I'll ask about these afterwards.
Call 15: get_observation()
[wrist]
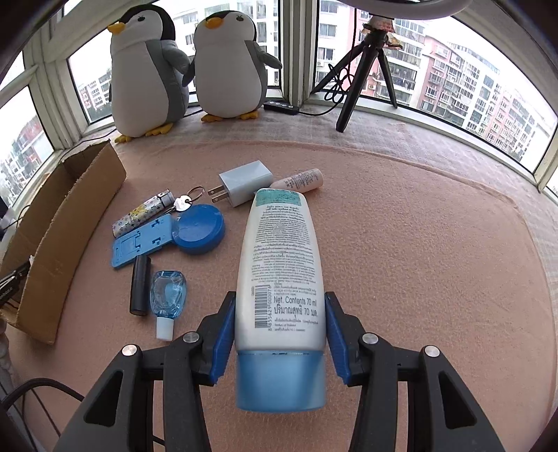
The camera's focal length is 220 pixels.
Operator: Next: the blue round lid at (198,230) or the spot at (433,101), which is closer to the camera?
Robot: the blue round lid at (198,230)
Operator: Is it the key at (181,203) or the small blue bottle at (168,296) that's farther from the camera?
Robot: the key
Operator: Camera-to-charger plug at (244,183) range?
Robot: 19.7 centimetres
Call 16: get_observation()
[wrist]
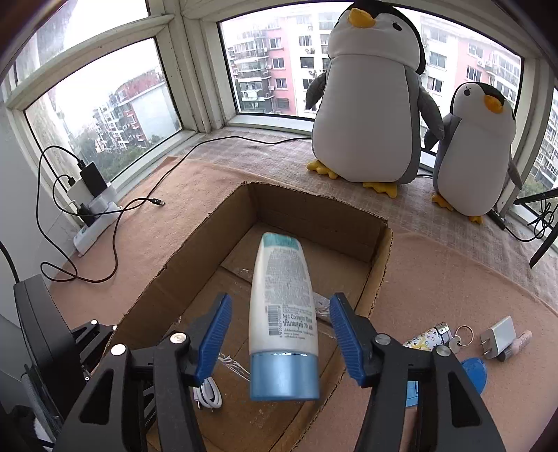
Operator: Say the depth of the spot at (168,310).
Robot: 19.2 centimetres
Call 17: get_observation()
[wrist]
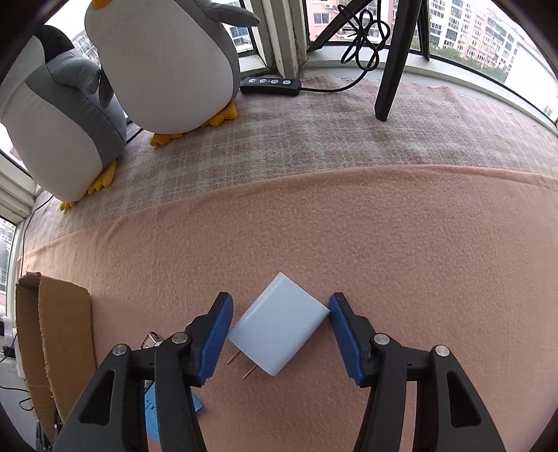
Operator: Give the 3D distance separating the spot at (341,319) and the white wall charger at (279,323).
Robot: 3.1 centimetres
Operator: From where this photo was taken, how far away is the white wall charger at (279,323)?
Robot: 10.3 centimetres
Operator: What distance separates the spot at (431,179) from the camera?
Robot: 13.7 centimetres
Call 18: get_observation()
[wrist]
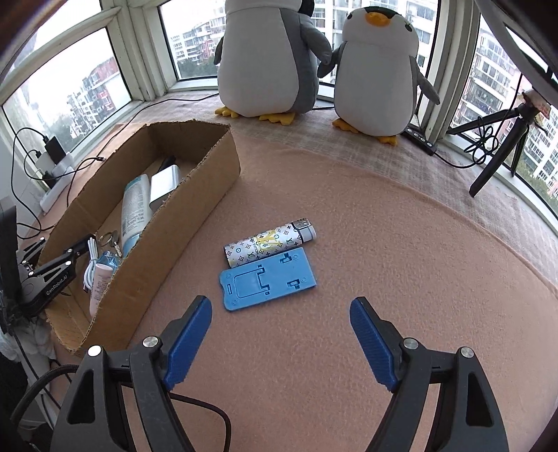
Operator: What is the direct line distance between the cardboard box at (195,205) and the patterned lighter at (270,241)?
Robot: 7.6 centimetres
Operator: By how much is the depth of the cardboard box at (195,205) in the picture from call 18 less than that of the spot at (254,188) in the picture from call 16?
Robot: 5.8 centimetres
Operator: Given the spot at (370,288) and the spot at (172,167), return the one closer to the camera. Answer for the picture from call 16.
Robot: the spot at (370,288)
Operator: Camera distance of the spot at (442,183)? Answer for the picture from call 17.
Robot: 13.6 centimetres
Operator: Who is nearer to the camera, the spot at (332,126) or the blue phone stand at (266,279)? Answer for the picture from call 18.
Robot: the blue phone stand at (266,279)
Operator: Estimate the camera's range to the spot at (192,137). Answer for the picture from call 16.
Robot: 50.2 centimetres
